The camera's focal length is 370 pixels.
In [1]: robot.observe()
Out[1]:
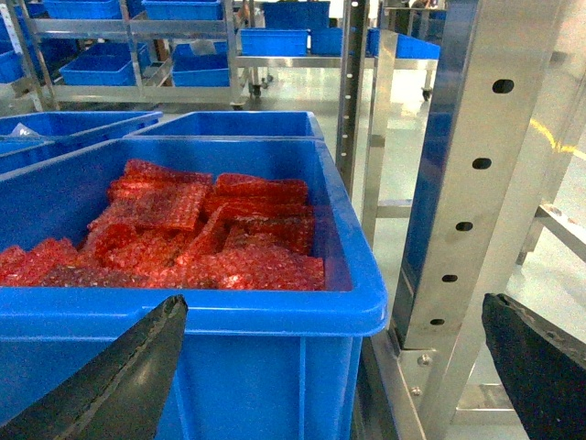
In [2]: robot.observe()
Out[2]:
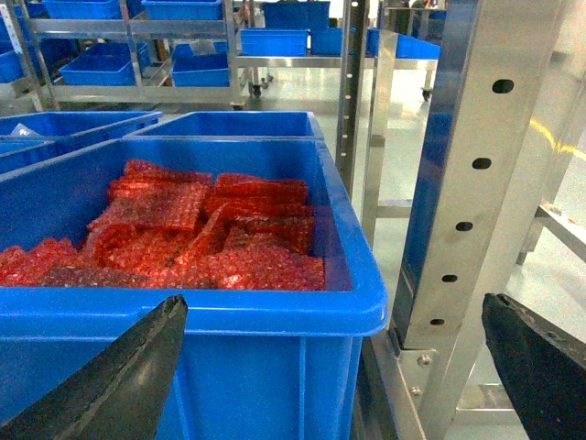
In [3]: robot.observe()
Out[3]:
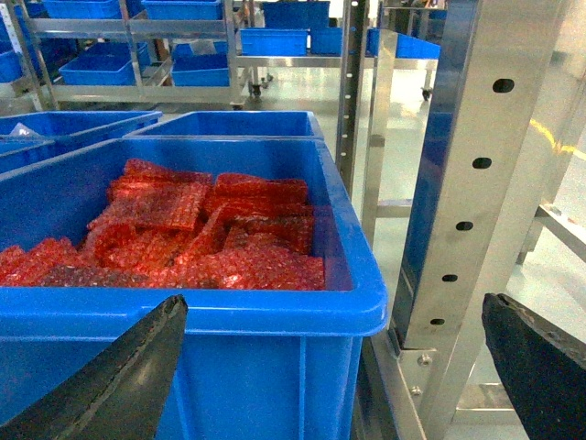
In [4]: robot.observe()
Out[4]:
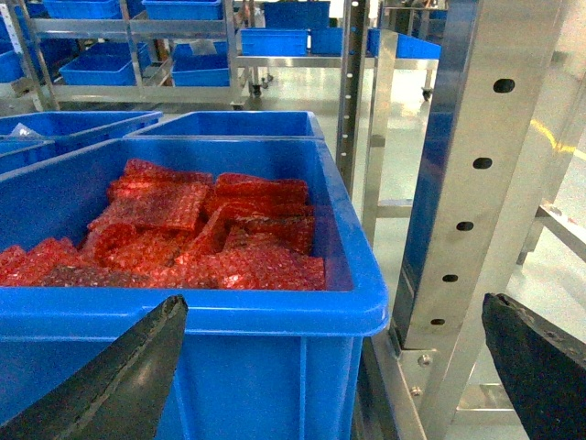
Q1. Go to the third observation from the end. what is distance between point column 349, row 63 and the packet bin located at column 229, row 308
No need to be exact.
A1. ~0.80m

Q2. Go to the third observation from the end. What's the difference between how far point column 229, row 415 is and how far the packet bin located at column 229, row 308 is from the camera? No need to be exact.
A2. ~0.04m

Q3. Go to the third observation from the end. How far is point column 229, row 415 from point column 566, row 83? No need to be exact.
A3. ~0.29m

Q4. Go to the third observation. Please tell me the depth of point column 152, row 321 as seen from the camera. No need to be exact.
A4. ~0.09m

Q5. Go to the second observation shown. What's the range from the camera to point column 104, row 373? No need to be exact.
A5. ~0.07m

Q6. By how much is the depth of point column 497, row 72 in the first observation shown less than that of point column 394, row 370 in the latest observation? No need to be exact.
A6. 0.11m

